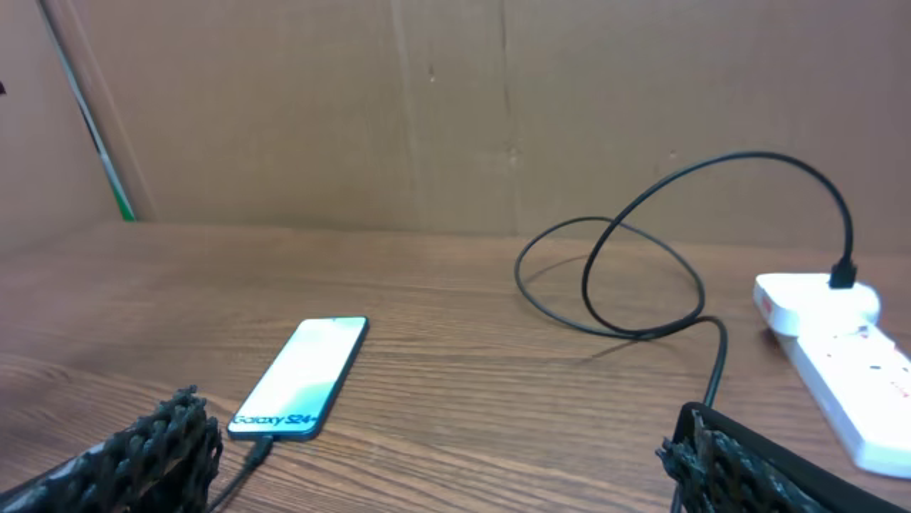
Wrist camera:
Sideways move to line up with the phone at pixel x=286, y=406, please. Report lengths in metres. Left: 0.134 m
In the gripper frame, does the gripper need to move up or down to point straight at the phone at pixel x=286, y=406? Down
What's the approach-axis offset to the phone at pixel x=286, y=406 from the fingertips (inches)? ~8.4 in
